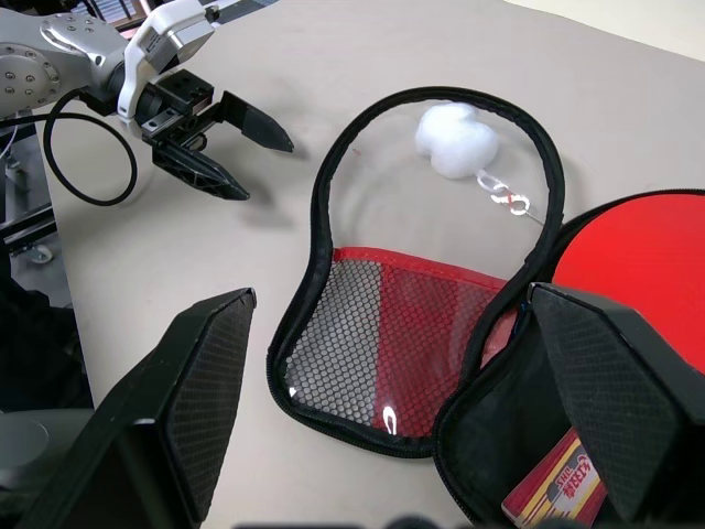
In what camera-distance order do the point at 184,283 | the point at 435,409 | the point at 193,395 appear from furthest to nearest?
the point at 184,283, the point at 435,409, the point at 193,395

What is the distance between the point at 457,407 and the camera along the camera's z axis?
0.750ft

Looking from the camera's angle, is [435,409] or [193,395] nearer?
[193,395]

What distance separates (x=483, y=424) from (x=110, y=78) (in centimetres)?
35.8

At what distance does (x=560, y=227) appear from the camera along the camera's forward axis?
0.29 meters

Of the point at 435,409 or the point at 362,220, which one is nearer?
the point at 435,409

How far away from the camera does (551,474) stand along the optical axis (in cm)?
20.3

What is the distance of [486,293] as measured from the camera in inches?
10.71

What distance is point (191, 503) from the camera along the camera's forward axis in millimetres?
67

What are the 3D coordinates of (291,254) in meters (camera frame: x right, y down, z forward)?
(-0.043, -0.008, 0.330)

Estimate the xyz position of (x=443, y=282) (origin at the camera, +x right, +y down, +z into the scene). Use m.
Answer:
(0.062, 0.011, 0.281)

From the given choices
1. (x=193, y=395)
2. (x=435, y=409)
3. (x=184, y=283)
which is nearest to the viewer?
(x=193, y=395)

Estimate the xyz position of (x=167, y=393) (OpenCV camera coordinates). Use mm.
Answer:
(-26, 18, 62)

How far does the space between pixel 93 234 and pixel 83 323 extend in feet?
0.30

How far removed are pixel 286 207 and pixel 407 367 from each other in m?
0.17

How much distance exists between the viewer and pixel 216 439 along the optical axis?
0.251ft

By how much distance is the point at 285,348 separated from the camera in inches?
10.67

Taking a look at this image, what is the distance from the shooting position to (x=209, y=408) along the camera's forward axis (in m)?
0.07

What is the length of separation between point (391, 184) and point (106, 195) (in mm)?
267

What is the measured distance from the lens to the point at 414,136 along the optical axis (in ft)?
1.28

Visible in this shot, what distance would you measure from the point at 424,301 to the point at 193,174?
7.80 inches

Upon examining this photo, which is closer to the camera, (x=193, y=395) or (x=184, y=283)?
(x=193, y=395)

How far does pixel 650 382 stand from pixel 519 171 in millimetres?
308
